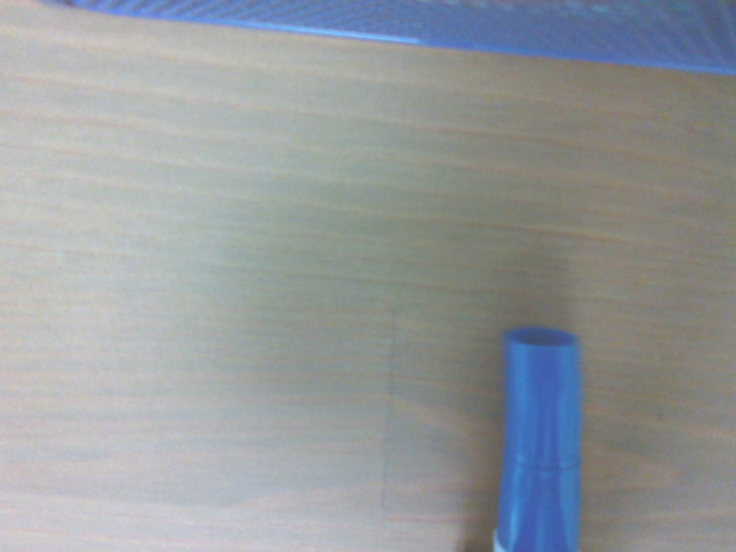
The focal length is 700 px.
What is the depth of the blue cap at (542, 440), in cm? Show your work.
True size ≈ 1.4 cm
Endpoints: (504, 439), (581, 442)
Size in the image = √((581 − 504)² + (442 − 439)²) = 77 px
Depth = focal length × true size ÷ size in the image = 700 × 1.4 ÷ 77 = 12.7 cm
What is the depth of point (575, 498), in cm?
13.2
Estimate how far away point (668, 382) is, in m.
0.136
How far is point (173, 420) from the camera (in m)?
0.140
